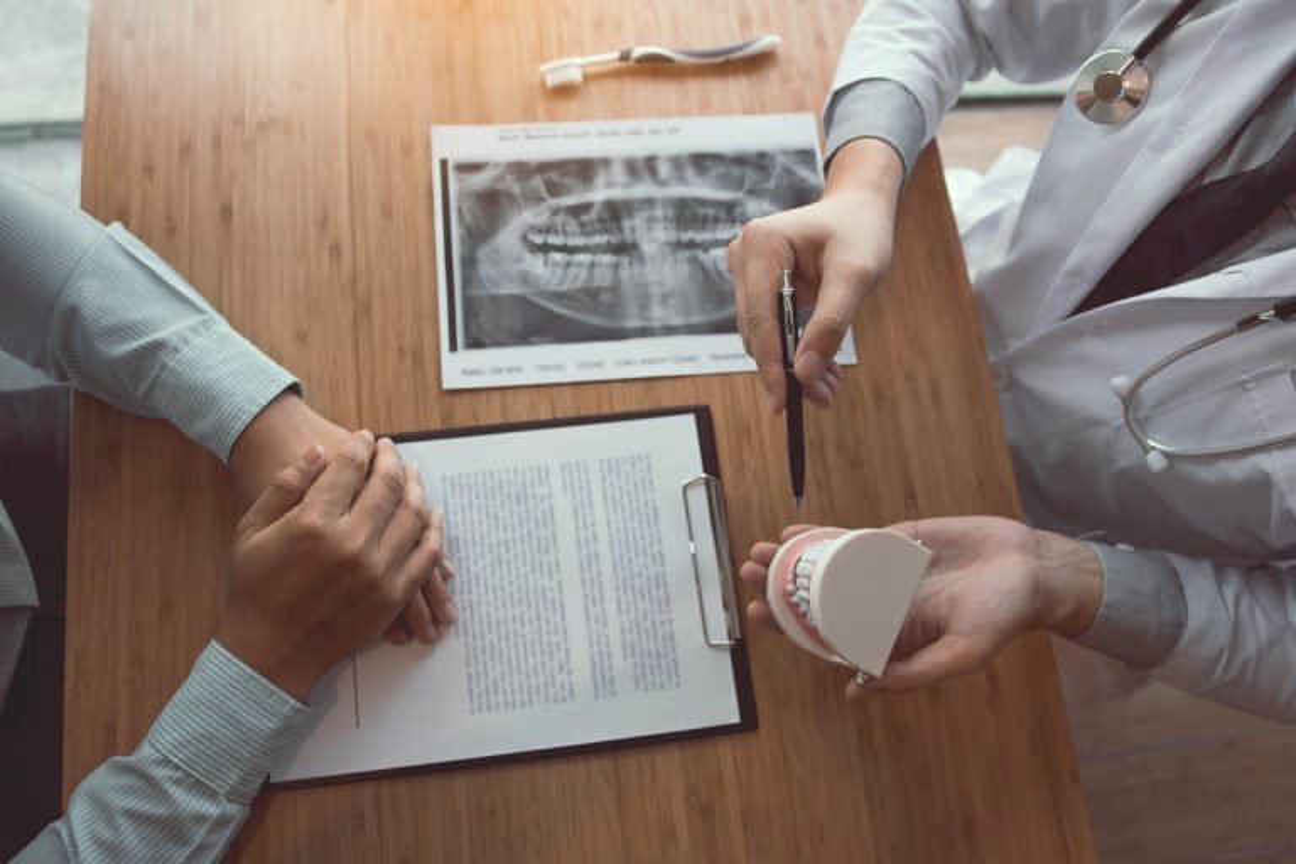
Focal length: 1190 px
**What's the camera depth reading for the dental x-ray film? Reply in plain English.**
It's roughly 83.9cm from the lens.

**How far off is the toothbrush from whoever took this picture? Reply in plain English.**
88.5cm.

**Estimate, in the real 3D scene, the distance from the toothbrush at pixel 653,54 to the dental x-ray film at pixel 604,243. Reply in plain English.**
It comes to 15.9cm.

